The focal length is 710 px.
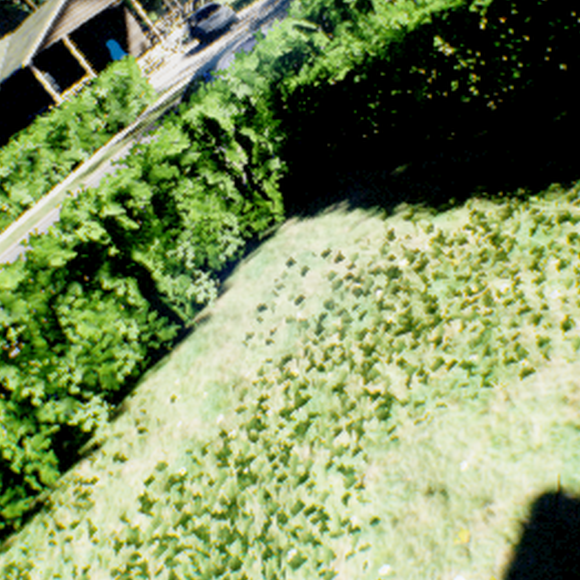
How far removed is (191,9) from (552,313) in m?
64.7

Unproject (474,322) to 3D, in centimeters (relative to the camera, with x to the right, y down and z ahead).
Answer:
(147, 20, 586)

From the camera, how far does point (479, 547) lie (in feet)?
14.4

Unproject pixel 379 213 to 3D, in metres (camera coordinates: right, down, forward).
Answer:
(1.05, -0.95, 8.39)

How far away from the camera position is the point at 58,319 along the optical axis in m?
7.93

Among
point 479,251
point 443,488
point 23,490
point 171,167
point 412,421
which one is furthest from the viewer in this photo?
point 171,167

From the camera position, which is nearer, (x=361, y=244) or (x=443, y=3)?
(x=443, y=3)

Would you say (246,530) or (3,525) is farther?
(3,525)

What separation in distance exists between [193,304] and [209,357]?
95 cm

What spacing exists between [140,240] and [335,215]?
247 centimetres

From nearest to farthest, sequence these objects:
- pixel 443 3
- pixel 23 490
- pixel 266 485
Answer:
1. pixel 266 485
2. pixel 443 3
3. pixel 23 490

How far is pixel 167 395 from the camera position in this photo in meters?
8.13

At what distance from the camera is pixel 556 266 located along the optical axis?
5641 mm

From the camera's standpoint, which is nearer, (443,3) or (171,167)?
(443,3)

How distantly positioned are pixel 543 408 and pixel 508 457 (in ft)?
1.29

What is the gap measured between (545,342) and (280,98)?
5969 mm

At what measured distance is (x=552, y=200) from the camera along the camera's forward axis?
6.42m

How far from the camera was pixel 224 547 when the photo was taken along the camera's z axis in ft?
18.7

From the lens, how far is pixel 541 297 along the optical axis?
18.2ft

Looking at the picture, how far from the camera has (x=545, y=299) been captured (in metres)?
5.51

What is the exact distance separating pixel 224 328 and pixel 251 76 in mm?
3455

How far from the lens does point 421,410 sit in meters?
5.50

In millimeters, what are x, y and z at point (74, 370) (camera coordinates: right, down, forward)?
(-2376, 813, 8039)
